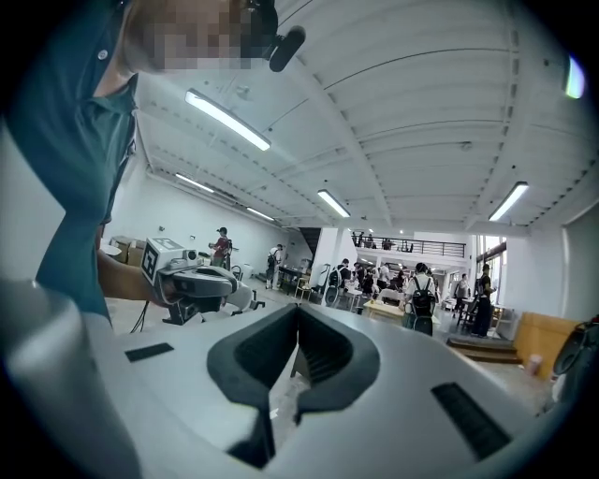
Compared with the surface at 203,194, is the surface at 356,175 farther from the camera?
(1) No
(2) Yes
1
which of the surface at 358,150 and the surface at 197,143 does the camera see from farther away
(1) the surface at 197,143
(2) the surface at 358,150
1
Work out how far the surface at 365,132 is from the camera's viewpoint.
(1) 2.6 m
(2) 1.3 m
(3) 4.9 m
(4) 9.4 m
2
Report the depth value at the surface at 253,163.
(1) 0.4 m
(2) 2.5 m
(3) 0.8 m
(4) 1.4 m
2
